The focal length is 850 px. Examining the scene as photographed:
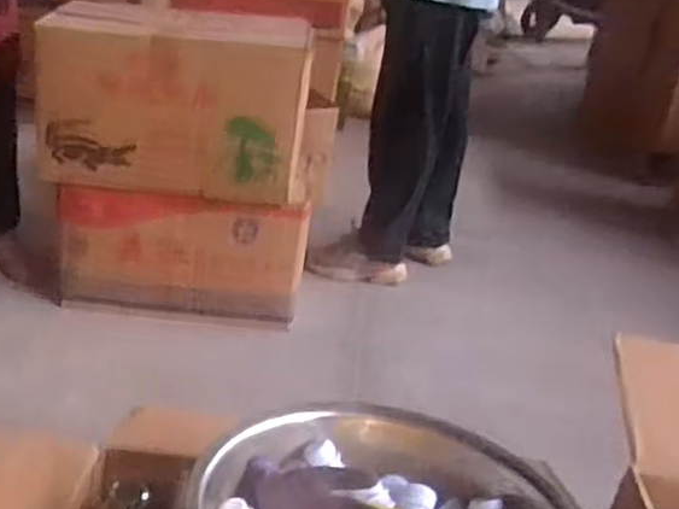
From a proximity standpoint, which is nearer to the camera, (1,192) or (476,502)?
(476,502)

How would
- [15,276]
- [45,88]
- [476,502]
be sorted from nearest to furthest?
[476,502] → [45,88] → [15,276]

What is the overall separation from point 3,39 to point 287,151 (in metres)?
0.792

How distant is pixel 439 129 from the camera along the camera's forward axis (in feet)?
8.096

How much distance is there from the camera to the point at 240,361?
6.844 ft

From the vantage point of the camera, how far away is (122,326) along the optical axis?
2.056m

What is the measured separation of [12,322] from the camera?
1961 millimetres

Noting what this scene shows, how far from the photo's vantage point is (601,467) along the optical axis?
1338mm

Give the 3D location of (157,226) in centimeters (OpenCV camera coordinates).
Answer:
(-43.5, -6.7, 199.1)

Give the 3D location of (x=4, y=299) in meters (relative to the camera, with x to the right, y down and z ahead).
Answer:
(-0.850, 0.112, 2.046)

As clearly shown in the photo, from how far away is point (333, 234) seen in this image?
8.462ft

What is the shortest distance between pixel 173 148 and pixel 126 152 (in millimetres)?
110

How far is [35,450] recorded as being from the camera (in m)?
0.929

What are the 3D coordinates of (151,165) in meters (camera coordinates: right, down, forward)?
(-0.433, -0.203, 1.922)

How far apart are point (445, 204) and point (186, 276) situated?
3.132 ft

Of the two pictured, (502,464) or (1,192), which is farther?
(1,192)

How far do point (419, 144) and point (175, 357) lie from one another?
0.879 m

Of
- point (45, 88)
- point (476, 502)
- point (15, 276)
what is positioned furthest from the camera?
point (15, 276)

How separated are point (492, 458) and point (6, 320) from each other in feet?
4.587

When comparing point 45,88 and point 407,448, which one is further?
point 45,88

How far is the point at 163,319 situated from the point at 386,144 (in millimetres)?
800

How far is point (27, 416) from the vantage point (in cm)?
173.9

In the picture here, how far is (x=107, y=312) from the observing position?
205.1 centimetres
